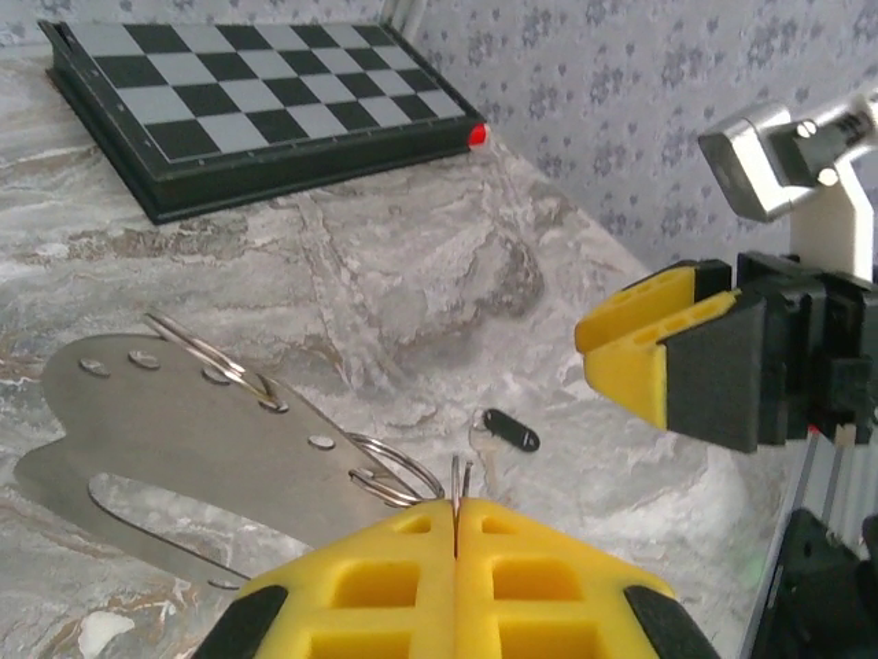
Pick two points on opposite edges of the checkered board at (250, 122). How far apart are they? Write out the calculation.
True span ≈ 36.7 cm
Endpoints: (83, 122), (480, 124)
Span in the image = √((480 - 83)² + (124 - 122)²) = 397 px
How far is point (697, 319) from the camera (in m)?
0.200
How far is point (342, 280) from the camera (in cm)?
42.8
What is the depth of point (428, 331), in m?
0.435
